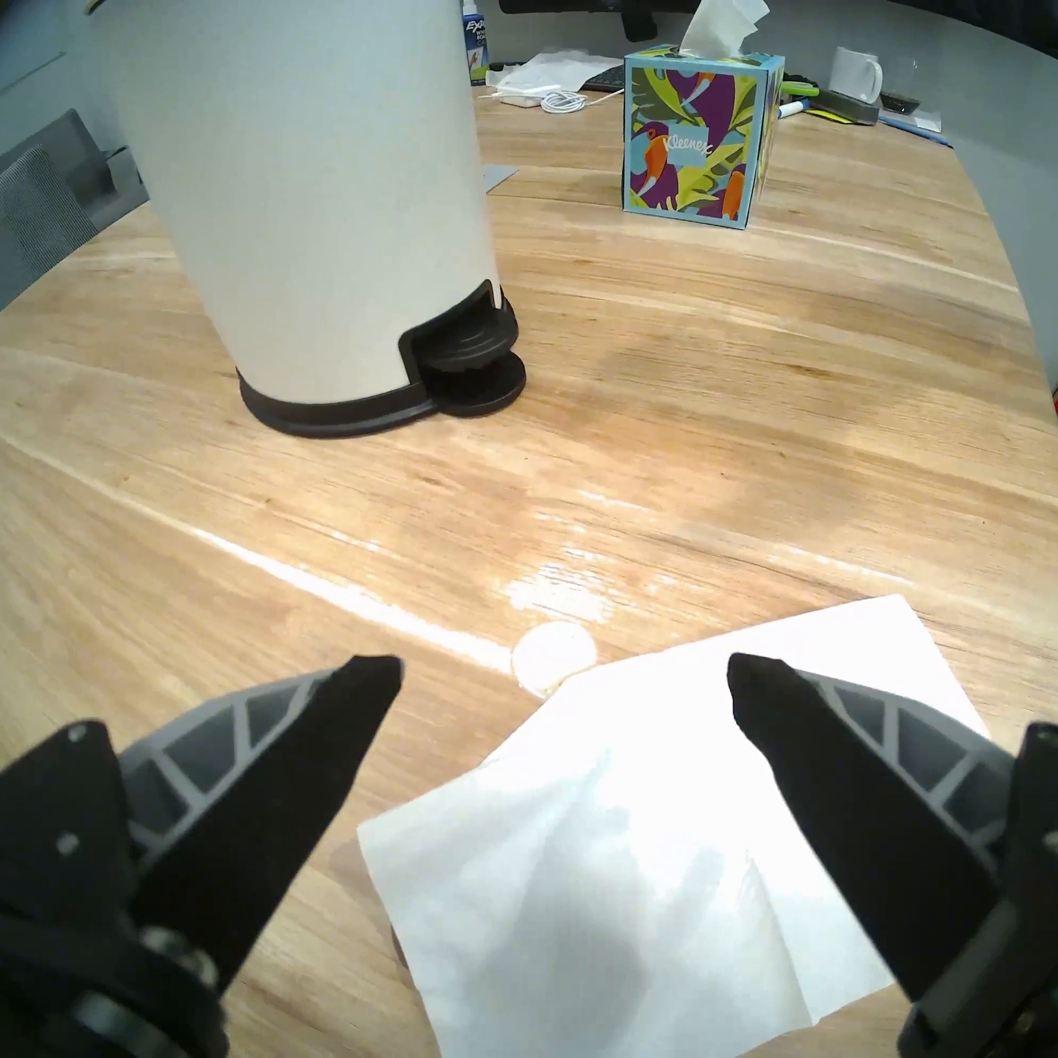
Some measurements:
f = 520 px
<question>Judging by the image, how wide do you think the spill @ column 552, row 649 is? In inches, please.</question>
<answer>About 1.3 in, judging by the image.</answer>
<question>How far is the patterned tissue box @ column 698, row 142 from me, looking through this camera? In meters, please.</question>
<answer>The depth is 0.382 m.</answer>
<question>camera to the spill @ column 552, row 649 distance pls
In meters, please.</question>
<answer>Somewhere near 0.202 m.</answer>
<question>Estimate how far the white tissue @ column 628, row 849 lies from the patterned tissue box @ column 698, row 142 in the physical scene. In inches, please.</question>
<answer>18.8 in</answer>
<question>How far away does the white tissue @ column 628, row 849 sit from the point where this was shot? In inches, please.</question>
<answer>6.2 in or so.</answer>
